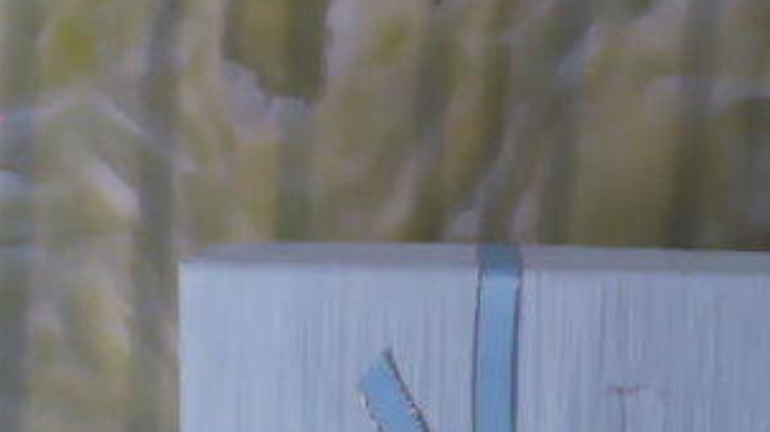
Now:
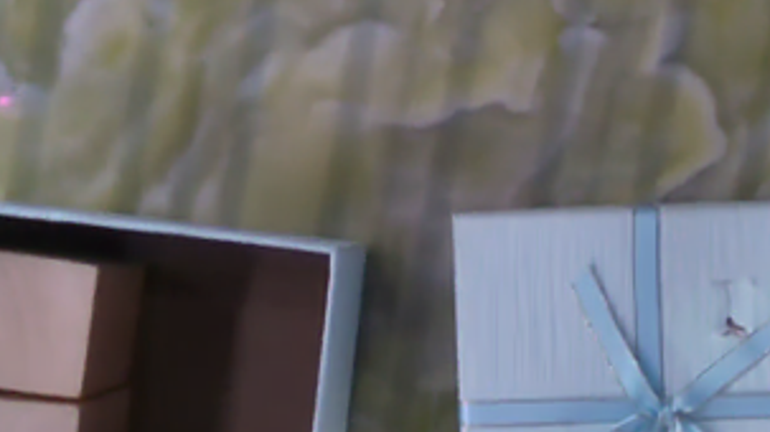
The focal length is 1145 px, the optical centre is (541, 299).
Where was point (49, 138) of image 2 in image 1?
[316, 164]
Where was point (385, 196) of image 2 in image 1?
[745, 191]
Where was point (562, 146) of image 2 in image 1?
out of view
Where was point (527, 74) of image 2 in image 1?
out of view
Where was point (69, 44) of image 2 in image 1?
[331, 39]
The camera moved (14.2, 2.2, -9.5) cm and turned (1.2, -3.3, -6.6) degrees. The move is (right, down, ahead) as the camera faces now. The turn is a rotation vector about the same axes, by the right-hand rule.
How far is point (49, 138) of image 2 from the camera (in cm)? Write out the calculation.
In image 1: (316, 164)
Lens distortion: small
With the camera's turn undone = (316, 164) rotated by (-1.2, 3.3, 6.6) degrees = (399, 168)
Shift in x = 399 - 49 = 350 px
Pixels from centre = 399 - 541 = -142 px
Depth = (focal length * move right - pixels from centre * move ahead) / shift = (1145 * 14.2 - (-142) * (-9.5)) / 350 = (16259 - 1349) / 350 = 14910 / 350 = 42.6 cm
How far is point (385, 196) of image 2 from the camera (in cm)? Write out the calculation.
In image 1: (745, 191)
Lens distortion: small
With the camera's turn undone = (745, 191) rotated by (-1.2, 3.3, 6.6) degrees = (823, 242)
Shift in x = 823 - 385 = 438 px
Pixels from centre = 823 - 541 = 282 px
Depth = (focal length * move right - pixels from centre * move ahead) / shift = (1145 * 14.2 - 282 * (-9.5)) / 438 = (16259 - (-2679)) / 438 = 18938 / 438 = 43.2 cm
